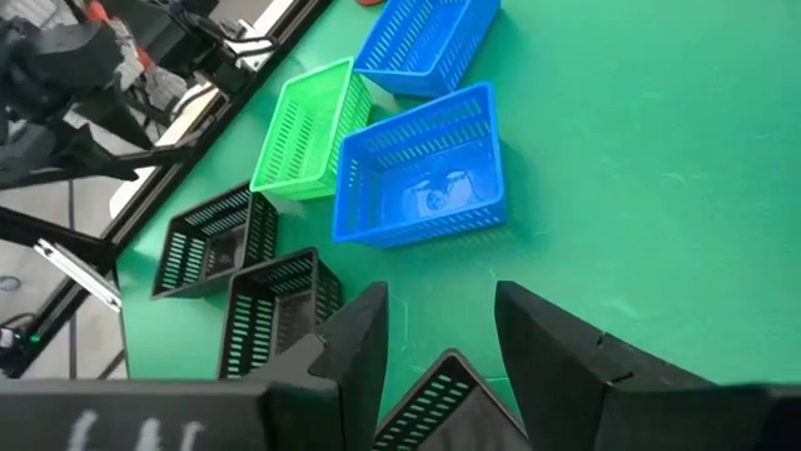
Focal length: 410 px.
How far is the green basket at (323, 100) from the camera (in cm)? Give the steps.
True size ≈ 15.9 cm
Edge pixels: (293, 198), (338, 61)
Size in the image = sqrt((338 - 293)^2 + (198 - 61)^2) = 144 px
Depth = focal length * true size / size in the image = 410 * 15.9 / 144 = 45.3 cm
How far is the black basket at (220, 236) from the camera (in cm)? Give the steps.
True size ≈ 16.3 cm
Edge pixels: (157, 272), (277, 214)
Size in the image = sqrt((277 - 157)^2 + (272 - 214)^2) = 133 px
Depth = focal length * true size / size in the image = 410 * 16.3 / 133 = 50.2 cm
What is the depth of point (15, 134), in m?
0.308
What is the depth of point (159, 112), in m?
2.463
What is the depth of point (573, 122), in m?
0.337
